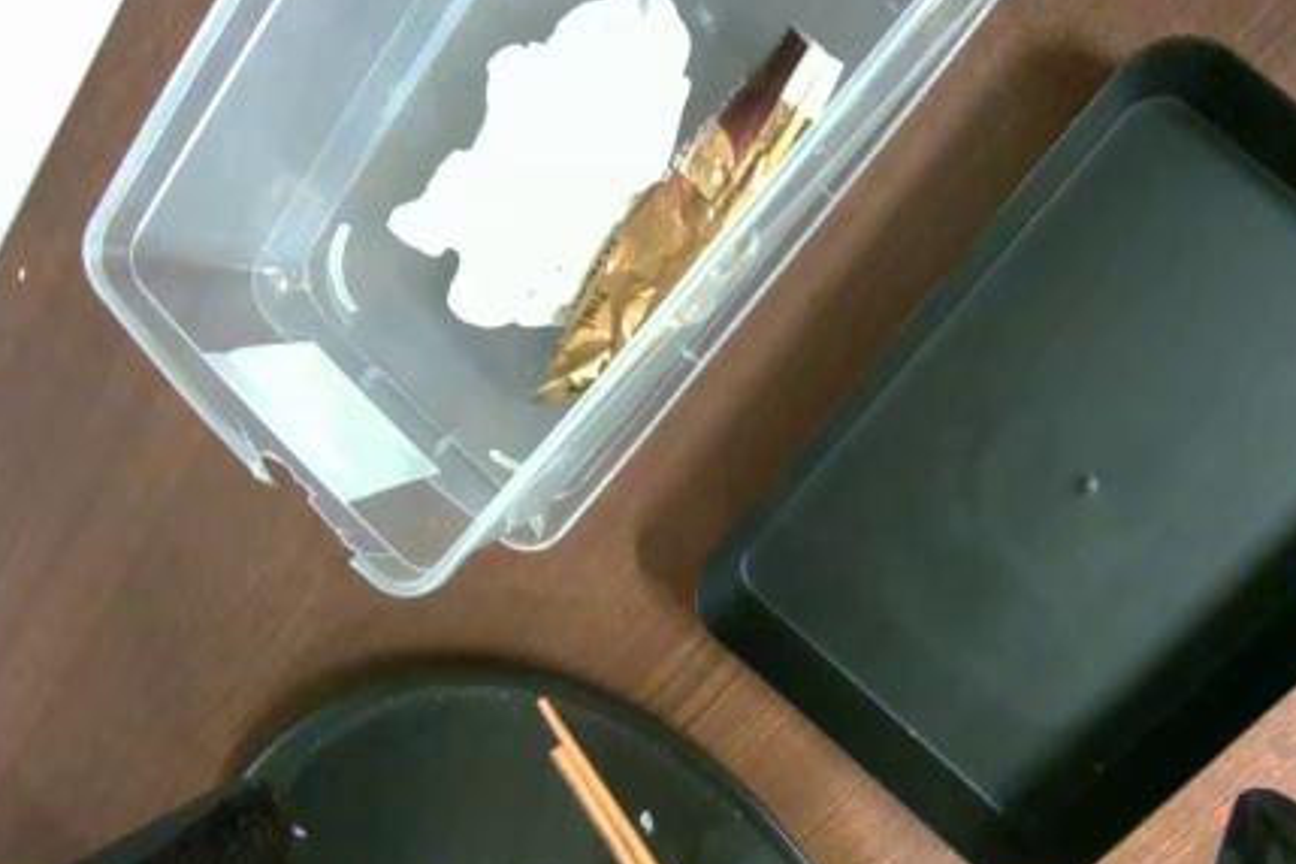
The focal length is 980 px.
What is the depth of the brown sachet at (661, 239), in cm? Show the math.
True span: about 15.9 cm
Edges: (547, 371), (824, 51)
Span in the image = sqrt((824 - 547)^2 + (371 - 51)^2) = 423 px
Depth = focal length * true span / span in the image = 980 * 15.9 / 423 = 36.8 cm
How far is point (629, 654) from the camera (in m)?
0.45
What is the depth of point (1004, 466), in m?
0.39
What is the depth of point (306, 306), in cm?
44.3
